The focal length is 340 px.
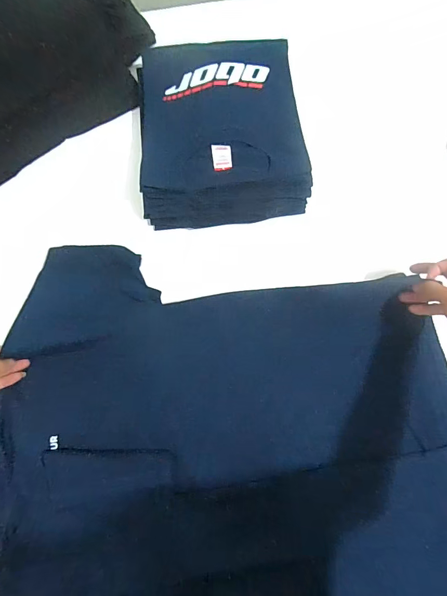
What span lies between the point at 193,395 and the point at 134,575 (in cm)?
27.4

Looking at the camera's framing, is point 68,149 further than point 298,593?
Yes

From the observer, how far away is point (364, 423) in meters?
0.565

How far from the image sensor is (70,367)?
0.548 metres

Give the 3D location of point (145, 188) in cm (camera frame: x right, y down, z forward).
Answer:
(-13.2, -18.6, 58.3)

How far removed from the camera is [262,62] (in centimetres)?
62.9

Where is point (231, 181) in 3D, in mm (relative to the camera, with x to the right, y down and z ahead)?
(14, -201, 594)

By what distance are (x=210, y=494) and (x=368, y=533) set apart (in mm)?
250

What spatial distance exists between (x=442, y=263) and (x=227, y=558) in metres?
0.560

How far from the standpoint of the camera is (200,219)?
0.623m

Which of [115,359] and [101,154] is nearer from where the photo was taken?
[115,359]

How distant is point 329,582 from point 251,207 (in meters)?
0.601

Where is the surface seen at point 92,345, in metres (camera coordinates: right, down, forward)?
(-0.215, 0.078, 0.564)

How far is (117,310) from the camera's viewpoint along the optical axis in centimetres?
57.8

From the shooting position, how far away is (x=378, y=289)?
0.564 meters

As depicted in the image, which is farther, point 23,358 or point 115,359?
point 115,359

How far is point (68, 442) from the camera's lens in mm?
535

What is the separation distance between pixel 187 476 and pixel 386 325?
419 millimetres

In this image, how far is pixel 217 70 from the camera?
0.619 meters

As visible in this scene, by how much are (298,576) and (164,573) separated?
0.203 meters

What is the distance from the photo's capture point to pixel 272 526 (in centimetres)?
55.4
